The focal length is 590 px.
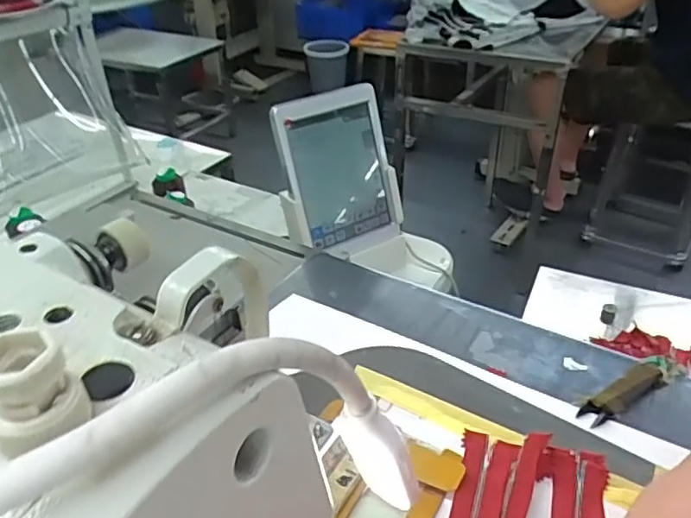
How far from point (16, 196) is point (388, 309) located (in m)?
0.73

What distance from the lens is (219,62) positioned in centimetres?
278.3

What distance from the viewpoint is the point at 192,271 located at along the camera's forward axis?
6.88 inches

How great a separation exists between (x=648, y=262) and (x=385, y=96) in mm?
1405

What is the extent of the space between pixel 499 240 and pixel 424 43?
900 mm

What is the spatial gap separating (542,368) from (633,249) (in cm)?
188.4

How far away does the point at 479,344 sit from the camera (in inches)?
21.01

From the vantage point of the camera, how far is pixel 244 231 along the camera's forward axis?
709 mm

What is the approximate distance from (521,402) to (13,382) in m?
0.42

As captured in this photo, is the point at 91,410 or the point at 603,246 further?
the point at 603,246

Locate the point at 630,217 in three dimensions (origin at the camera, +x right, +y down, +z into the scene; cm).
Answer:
(109.0, -15.7, 226.7)

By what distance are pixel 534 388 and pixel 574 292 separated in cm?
65.1

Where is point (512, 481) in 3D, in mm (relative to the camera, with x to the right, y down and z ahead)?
(115, 153, 407)

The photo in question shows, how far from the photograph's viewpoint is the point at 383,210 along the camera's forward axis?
79.7 cm

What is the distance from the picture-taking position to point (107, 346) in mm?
151

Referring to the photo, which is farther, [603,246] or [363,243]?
[603,246]

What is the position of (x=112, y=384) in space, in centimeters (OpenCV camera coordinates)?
(-5.5, 3.0, 14.1)

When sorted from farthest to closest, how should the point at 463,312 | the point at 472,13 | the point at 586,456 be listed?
the point at 472,13, the point at 463,312, the point at 586,456

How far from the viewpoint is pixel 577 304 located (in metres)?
1.10

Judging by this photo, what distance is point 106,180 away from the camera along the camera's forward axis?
999 mm

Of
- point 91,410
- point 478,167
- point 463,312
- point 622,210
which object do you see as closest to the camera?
point 91,410

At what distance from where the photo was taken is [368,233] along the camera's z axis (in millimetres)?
796
